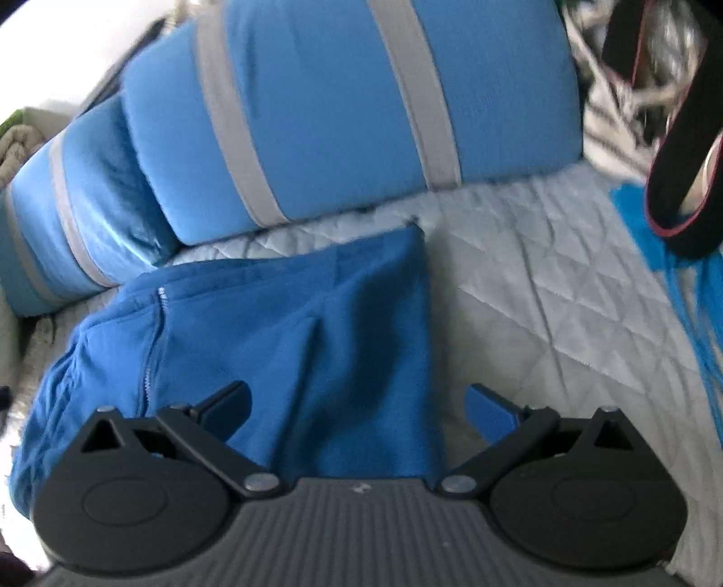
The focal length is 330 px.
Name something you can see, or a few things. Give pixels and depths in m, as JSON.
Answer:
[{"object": "bed cover", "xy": [556, 280], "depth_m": 0.259}]

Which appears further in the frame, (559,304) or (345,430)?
(559,304)

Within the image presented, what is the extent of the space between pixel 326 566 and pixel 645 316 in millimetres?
299

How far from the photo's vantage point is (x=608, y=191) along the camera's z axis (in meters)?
0.288

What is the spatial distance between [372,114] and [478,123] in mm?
115

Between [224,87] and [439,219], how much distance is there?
11.24 inches

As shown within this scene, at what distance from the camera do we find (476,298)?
270mm

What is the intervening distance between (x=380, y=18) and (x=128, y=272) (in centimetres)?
47.9

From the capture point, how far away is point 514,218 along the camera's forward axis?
0.316m

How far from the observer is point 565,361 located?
215 mm

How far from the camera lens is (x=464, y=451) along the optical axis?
19.7 centimetres

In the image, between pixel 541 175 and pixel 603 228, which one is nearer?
pixel 603 228

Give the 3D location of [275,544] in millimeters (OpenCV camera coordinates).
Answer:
(-13, 35, 41)

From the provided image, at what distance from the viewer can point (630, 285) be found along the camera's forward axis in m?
0.230

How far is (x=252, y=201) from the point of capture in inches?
14.93

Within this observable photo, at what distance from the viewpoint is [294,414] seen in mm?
206

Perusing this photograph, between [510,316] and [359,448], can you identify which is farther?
[510,316]

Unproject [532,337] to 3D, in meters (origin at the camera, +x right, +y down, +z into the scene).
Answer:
(0.132, 0.021, 0.235)
